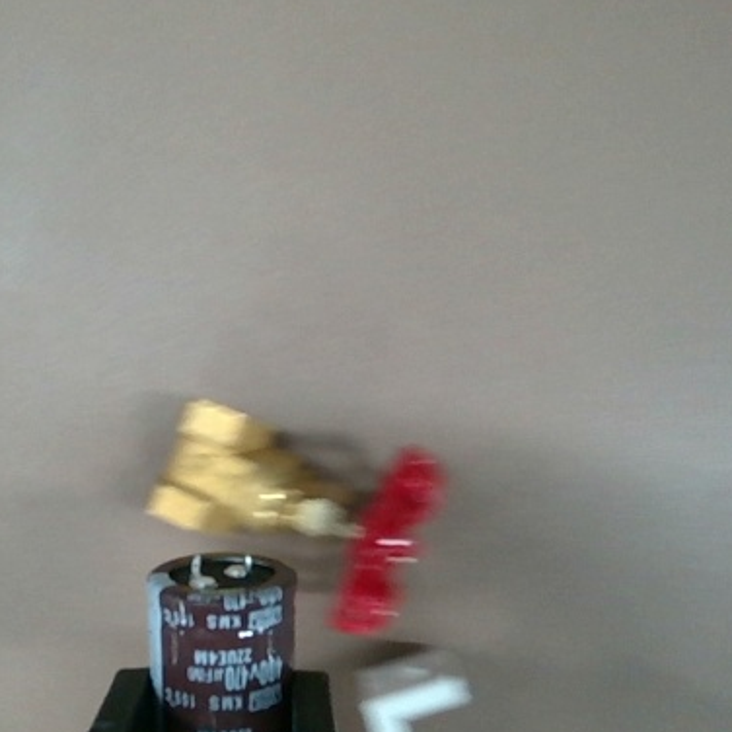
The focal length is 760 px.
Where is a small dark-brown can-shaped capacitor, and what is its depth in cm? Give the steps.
Pixel: (220, 684)
Edges: (153, 684), (289, 688)
Apparent span = √((289 - 153)² + (688 - 684)²) = 136 px
Real span ≈ 2.7 cm
Depth = focal length × real span / apparent span = 760 × 2.7 / 136 = 15.1 cm
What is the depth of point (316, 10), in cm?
21.6
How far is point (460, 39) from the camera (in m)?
0.217
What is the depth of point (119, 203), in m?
0.219
